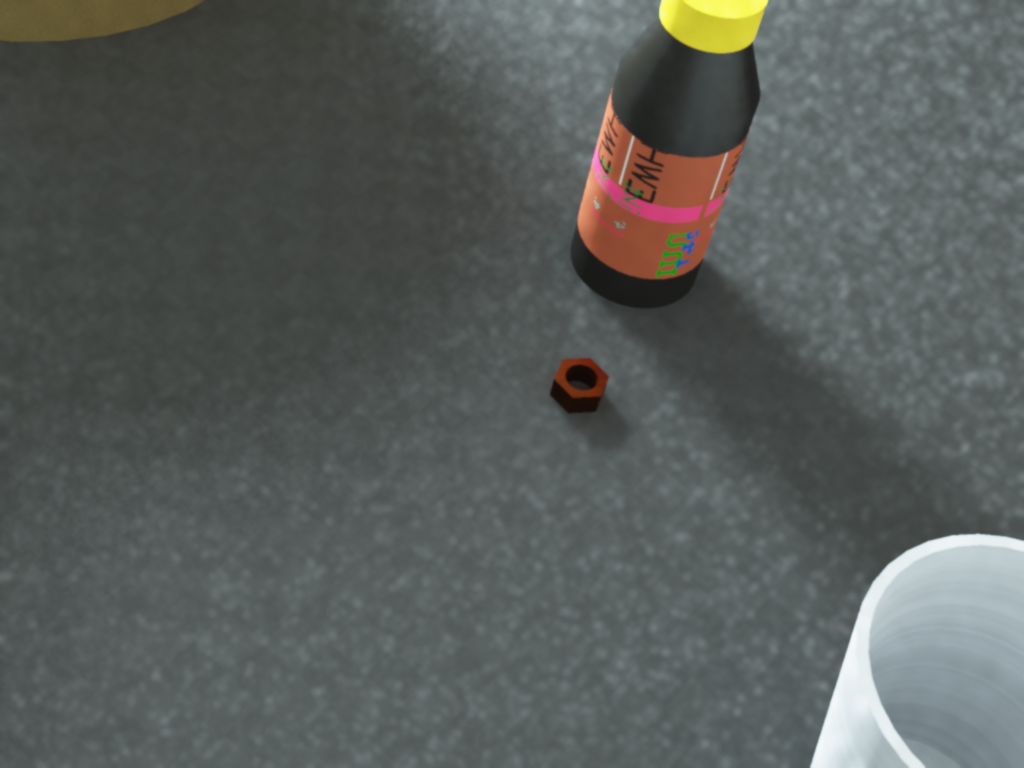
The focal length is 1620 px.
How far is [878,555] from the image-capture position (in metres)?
0.505

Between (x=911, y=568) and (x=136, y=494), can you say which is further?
(x=136, y=494)

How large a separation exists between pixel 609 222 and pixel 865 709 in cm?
21.0

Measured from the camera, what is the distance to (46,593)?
1.479ft

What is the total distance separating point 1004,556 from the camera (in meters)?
0.409

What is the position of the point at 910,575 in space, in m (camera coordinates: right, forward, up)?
(0.099, 0.404, -0.048)

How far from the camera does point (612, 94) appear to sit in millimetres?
512

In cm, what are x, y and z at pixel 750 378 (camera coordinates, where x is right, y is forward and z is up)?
(8.0, 54.3, 0.2)

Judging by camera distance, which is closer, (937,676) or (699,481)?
(937,676)

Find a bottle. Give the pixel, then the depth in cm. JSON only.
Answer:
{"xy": [668, 151], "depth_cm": 50.1}

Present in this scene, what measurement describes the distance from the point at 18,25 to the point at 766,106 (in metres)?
0.284

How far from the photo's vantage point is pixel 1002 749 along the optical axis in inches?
17.45

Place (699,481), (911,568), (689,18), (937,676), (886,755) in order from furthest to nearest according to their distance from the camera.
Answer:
(699,481) → (689,18) → (937,676) → (911,568) → (886,755)

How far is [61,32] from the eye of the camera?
0.592 metres

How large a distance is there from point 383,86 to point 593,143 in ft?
0.268

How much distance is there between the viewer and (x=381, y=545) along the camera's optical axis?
1.569 feet

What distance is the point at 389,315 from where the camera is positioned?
536 mm

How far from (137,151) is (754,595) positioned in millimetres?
262
